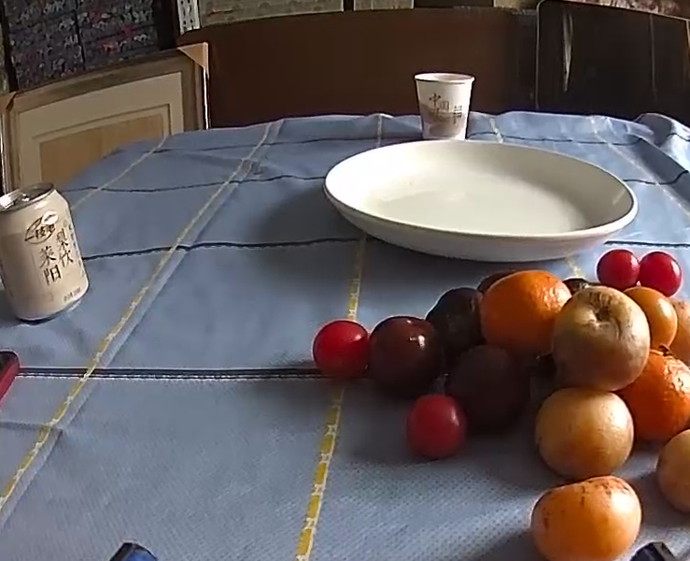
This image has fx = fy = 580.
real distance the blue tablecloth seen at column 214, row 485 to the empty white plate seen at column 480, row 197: 36.1 cm.
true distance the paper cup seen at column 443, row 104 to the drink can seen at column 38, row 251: 48.9 cm.
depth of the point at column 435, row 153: 56.6 cm.
